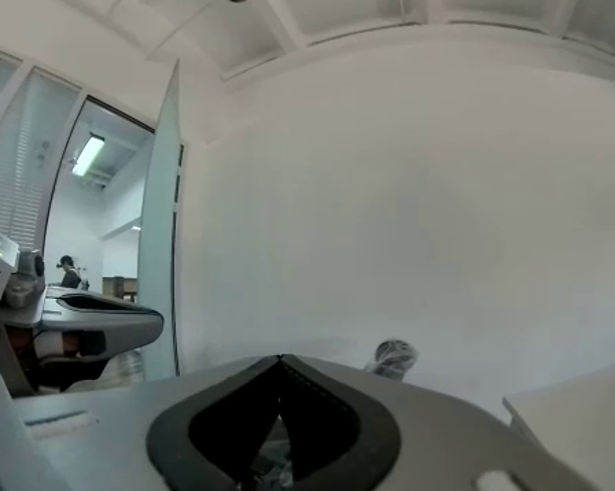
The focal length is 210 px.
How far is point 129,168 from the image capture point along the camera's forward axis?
105.60 inches

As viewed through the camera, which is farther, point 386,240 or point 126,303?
point 386,240

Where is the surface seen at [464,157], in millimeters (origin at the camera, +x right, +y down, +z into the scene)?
(890, -499, 993)

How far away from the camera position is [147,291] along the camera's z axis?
25.01 inches

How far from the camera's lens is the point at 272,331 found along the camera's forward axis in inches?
48.80

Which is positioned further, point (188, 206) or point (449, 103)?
point (188, 206)

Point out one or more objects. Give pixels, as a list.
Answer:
- glass door [166,233]

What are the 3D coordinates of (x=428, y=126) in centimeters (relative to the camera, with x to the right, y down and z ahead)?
(74.0, -71.2, 108.4)

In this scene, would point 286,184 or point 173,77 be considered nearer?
point 173,77

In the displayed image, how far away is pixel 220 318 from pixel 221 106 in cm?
207.1

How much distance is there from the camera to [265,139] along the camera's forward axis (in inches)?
58.53

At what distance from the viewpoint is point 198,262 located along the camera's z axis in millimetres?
1486

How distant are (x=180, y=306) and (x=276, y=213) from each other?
94.9cm

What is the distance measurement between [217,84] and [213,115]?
20.17 inches

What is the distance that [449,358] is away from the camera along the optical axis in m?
0.897

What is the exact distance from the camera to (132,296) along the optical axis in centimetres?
275.0

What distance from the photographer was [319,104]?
138.5 centimetres

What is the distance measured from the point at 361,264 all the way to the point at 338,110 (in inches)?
41.87
